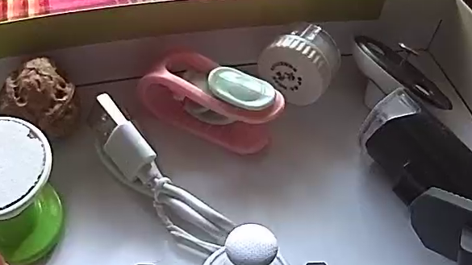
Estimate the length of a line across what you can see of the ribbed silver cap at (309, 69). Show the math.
True size ~ 2.5 cm
Opposite edges: (276, 38), (328, 86)
Size in the image = sqrt((328 - 276)**2 + (86 - 38)**2) = 71 px
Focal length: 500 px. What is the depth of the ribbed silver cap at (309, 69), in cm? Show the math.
Distance = focal length * true size / size in the image = 500 * 2.5 / 71 = 17.6 cm
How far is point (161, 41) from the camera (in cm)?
17.4
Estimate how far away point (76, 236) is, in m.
0.146
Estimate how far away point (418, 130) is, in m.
0.152
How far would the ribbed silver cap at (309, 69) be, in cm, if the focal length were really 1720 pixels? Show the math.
Distance = focal length * true size / size in the image = 1720 * 2.5 / 71 = 60.6 cm
